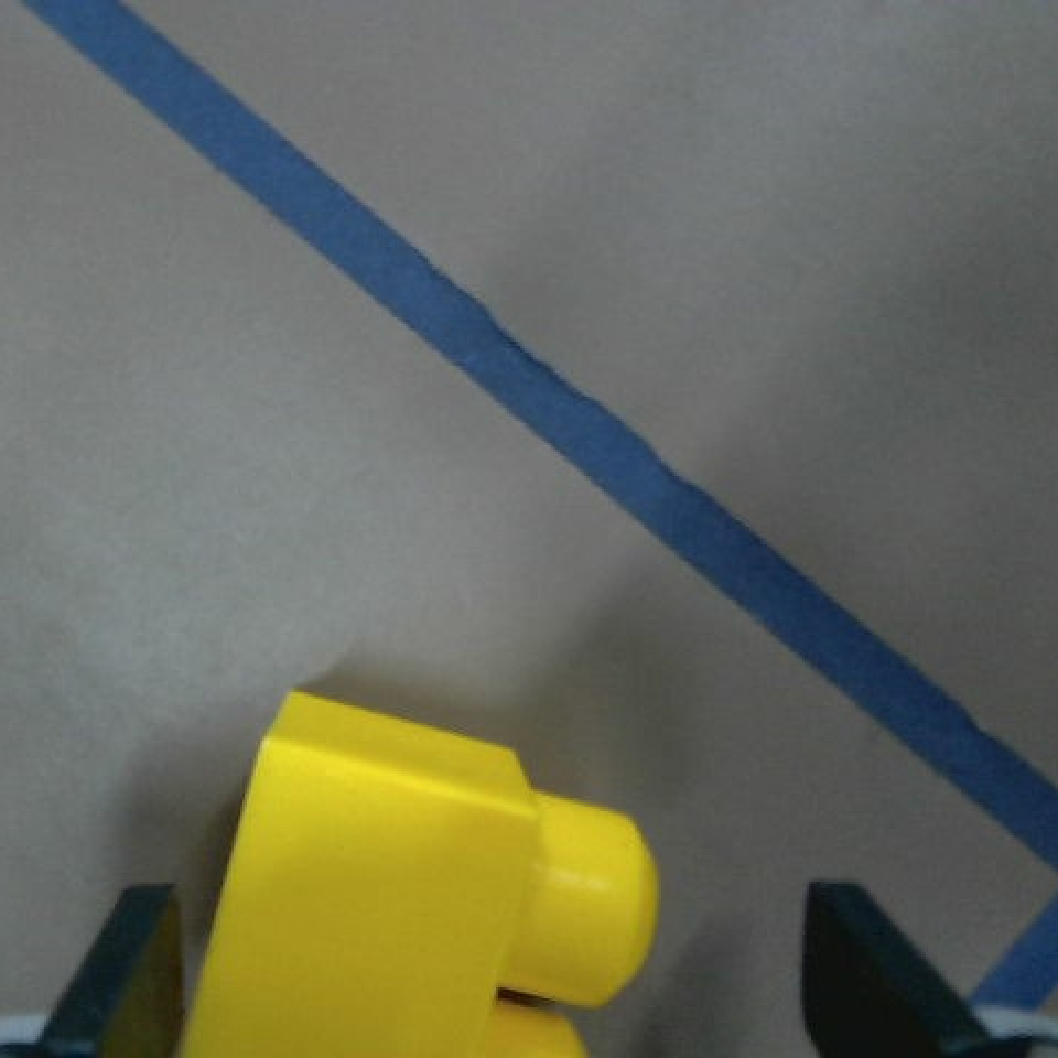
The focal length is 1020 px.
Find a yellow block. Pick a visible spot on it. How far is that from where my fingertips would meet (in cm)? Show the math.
Where the fingertips would meet: pixel (499, 899), depth: about 16.0 cm
Yellow block: pixel (406, 882), depth: about 13.1 cm
Forward = object depth - fingertip depth = 13.1 - 16.0 = -2.9 cm
Right of the fingertips: about -1.4 cm
Down from the fingertips: about -1.3 cm
Straight-line distance = sqrt(forward^2 + right^2 + down^2) = sqrt((-2.9)^2 + (-1.4)^2 + (-1.3)^2) = 3.5 cm
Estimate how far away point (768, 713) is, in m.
0.161
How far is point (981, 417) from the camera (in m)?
0.159
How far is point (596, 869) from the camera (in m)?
0.139
